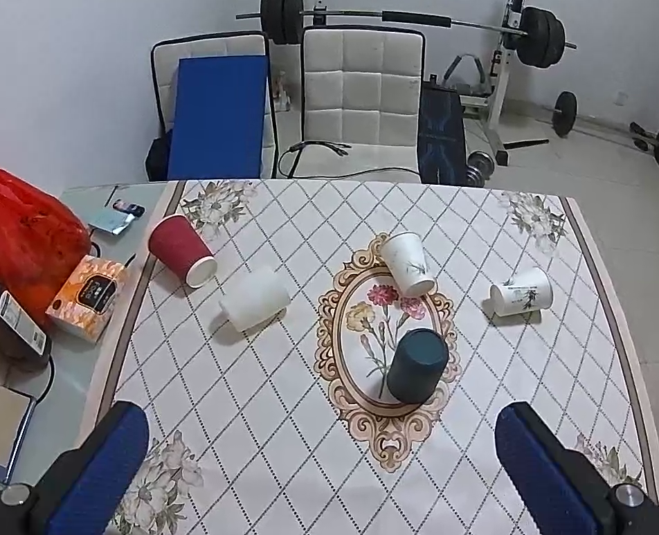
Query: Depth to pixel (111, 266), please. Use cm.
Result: 66.5 centimeters
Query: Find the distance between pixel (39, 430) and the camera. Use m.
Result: 0.525 meters
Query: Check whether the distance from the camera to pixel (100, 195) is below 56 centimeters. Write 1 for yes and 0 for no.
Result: 0
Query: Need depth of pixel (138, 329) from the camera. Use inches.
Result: 25.7 inches
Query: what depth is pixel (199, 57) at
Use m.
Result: 1.235 meters
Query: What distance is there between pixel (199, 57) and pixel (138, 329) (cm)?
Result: 99.3 centimeters
